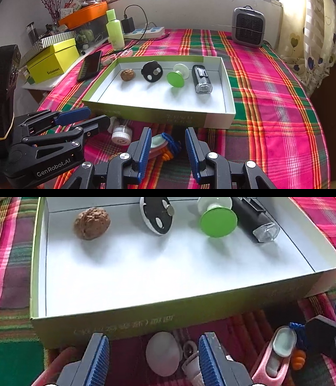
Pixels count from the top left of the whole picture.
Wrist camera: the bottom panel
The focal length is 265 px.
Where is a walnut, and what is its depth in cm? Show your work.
Location: (91, 224)
Edges: (74, 232), (108, 215)
Apparent span = sqrt((108 - 74)**2 + (232 - 215)**2) = 38 px
True span ~ 3.1 cm
Distance from the camera = focal length * true span / apparent span = 265 * 3.1 / 38 = 21.6 cm
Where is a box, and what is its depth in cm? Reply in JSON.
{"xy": [175, 314], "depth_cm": 15.4}
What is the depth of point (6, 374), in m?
0.14
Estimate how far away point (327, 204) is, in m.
0.32
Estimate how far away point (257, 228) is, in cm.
23.0
